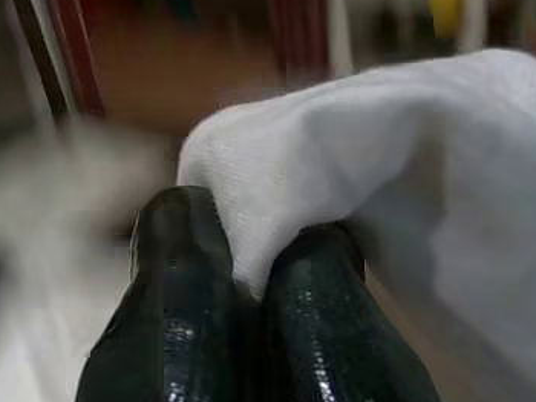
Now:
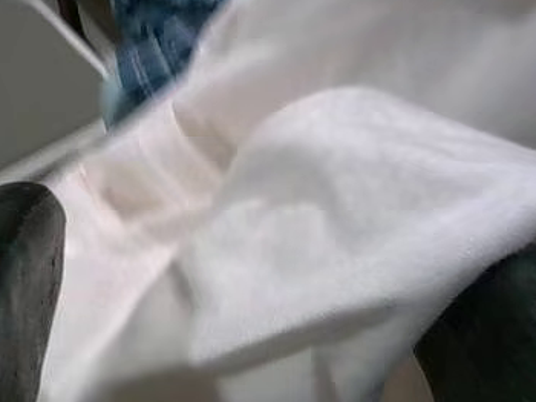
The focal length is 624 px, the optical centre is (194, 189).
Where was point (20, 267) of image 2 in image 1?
on the gripper
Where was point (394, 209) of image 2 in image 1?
moved
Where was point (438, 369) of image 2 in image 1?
on the gripper
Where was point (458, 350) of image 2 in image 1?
on the gripper
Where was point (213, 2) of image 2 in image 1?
hidden
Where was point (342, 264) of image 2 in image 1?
moved
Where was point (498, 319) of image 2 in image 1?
on the gripper
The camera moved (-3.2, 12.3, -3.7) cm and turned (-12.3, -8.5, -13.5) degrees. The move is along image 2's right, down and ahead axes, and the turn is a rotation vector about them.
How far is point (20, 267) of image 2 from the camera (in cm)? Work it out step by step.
In image 1: it moves with the camera, so can't triangulate
Estimated depth ≈ 7.7 cm
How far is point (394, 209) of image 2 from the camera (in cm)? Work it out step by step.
In image 1: it moved, so can't triangulate
Estimated depth ≈ 8.1 cm
